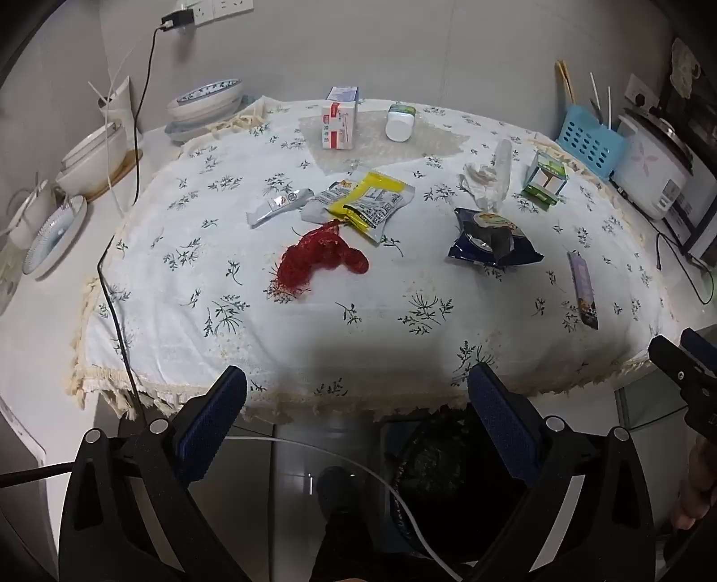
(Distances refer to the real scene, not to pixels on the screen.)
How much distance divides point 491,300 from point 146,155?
0.644 metres

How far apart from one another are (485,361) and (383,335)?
0.080 metres

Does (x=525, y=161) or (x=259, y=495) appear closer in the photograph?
(x=525, y=161)

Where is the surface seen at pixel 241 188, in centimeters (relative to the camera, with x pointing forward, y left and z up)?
(29.3, 13.7, 12.7)

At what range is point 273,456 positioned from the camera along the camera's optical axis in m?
0.844

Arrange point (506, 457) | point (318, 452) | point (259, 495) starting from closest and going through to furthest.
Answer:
point (506, 457) < point (259, 495) < point (318, 452)

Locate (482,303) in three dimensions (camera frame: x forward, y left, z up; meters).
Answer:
(0.213, -0.106, -0.007)

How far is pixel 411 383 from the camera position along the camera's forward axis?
188 millimetres

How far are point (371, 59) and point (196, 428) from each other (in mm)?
611

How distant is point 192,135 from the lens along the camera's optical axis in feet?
1.152

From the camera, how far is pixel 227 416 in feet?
0.269

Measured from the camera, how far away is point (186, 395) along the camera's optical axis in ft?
0.601

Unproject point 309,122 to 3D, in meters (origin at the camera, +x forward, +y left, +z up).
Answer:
(0.392, 0.077, 0.287)

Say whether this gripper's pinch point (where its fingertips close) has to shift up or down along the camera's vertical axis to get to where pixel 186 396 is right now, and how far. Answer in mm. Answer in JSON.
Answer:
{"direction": "down", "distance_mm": 49}

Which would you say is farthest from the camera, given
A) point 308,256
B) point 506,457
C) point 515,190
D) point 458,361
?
point 515,190

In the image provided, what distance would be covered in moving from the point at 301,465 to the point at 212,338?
2.861ft

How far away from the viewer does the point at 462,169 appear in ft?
1.084

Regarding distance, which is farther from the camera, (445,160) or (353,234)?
(445,160)

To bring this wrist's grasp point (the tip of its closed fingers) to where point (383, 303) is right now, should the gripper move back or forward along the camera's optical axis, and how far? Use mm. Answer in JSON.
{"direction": "forward", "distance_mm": 82}

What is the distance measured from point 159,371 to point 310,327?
0.445 ft

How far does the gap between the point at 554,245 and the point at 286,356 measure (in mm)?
311

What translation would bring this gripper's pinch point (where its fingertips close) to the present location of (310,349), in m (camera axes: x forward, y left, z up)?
(0.060, 0.031, -0.004)

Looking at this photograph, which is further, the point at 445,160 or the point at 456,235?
the point at 445,160

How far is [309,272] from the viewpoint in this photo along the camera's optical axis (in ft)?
0.740

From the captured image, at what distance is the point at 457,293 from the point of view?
21.8cm

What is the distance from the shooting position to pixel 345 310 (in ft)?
0.682

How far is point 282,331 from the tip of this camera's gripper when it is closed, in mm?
86
